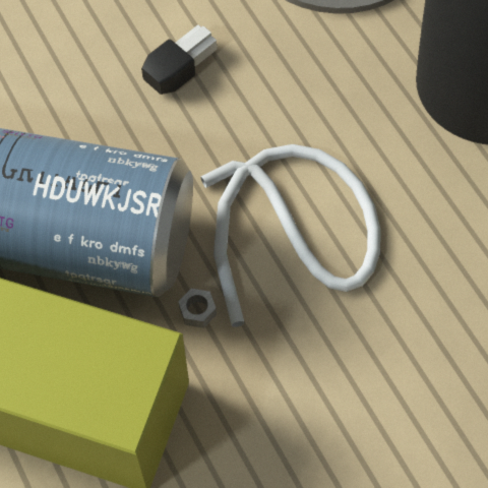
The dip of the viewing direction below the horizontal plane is 63 deg.
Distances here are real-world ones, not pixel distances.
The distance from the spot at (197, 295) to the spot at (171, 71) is 10.2 cm.
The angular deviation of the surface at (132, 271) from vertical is 20 deg.
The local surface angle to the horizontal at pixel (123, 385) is 0 deg.
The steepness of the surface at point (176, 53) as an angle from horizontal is 1 deg.
